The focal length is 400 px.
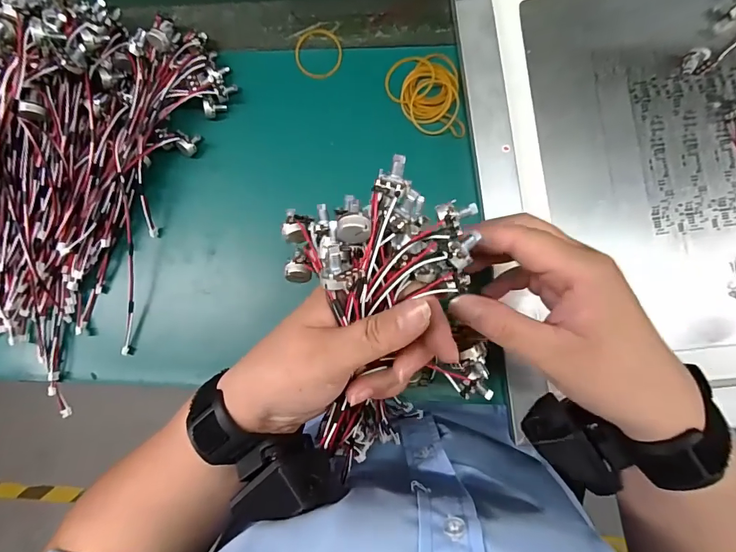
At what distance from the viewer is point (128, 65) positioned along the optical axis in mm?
344

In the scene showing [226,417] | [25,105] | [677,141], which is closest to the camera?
[226,417]

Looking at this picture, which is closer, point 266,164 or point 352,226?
point 352,226

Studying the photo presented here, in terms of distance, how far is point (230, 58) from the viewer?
366mm

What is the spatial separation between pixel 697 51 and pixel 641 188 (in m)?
0.111

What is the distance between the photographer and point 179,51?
344 mm

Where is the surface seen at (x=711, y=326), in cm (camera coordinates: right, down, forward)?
(27.0, 3.9, 31.6)

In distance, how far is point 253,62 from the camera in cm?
36.6

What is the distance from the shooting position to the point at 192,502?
272mm

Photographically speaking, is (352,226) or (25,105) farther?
(25,105)

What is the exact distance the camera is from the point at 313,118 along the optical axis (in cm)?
36.2

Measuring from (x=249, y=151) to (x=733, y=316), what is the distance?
0.423 meters

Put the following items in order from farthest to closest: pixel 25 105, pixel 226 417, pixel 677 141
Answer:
pixel 677 141 → pixel 25 105 → pixel 226 417

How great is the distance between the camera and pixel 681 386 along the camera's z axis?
7.80 inches

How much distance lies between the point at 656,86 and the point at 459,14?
0.559 ft

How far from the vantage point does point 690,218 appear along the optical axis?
1.043ft

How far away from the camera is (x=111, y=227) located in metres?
0.347

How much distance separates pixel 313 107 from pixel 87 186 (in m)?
0.201

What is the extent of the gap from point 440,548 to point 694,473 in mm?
133

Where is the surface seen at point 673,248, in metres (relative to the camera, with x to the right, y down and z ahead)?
(0.243, -0.022, 0.319)

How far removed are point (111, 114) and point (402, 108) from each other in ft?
0.803

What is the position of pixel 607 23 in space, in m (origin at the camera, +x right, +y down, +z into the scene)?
(0.202, -0.212, 0.337)
